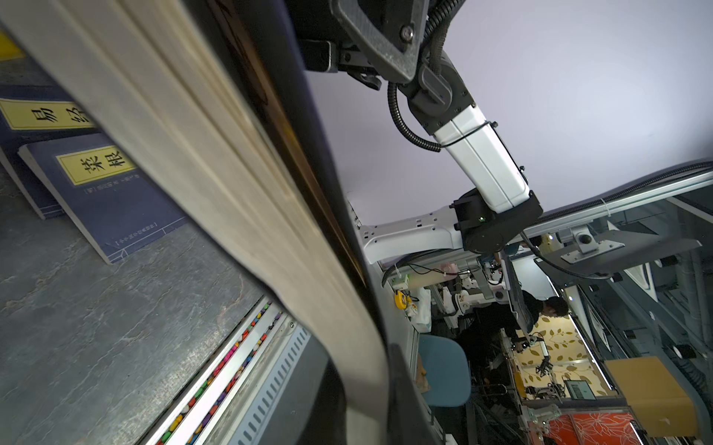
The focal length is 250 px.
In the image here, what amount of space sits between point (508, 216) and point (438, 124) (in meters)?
0.182

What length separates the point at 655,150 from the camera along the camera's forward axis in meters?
0.571

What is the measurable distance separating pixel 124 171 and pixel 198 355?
9.50 inches

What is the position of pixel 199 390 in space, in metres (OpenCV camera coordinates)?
(-0.212, 0.210, 0.326)

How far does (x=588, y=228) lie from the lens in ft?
2.120

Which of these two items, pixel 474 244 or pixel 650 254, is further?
pixel 650 254

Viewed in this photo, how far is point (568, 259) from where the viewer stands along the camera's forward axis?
0.618 m

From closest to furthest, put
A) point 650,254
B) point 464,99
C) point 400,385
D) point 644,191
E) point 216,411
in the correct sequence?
point 400,385
point 464,99
point 216,411
point 650,254
point 644,191

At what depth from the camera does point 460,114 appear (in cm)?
26.7

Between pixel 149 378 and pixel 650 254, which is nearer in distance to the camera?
pixel 149 378

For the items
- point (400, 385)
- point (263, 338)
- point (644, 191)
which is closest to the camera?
point (400, 385)

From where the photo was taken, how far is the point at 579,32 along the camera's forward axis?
529mm

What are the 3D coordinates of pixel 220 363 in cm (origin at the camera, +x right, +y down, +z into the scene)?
(-20.2, 19.4, 35.8)

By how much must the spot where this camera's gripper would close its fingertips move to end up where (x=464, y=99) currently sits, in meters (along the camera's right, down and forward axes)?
(0.109, -0.167, 0.167)

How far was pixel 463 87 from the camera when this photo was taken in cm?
25.7

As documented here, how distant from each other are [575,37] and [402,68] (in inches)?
25.51

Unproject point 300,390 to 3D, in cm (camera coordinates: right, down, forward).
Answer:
(-11.0, 29.2, 45.4)

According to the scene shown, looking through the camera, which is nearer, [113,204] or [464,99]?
[464,99]

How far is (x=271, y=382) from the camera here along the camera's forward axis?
1.353ft

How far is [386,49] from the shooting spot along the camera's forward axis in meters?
0.137

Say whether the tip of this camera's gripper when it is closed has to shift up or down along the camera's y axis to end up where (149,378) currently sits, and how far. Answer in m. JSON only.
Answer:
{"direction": "down", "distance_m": 0.123}

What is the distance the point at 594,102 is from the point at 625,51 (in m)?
0.096

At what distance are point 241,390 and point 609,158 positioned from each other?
0.892 meters

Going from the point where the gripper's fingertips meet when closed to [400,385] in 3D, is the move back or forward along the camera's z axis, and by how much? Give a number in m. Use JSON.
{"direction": "back", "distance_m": 0.024}

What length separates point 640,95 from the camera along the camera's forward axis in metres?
0.543

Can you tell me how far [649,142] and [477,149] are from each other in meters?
0.594

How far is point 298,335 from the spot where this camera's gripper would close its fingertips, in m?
0.444
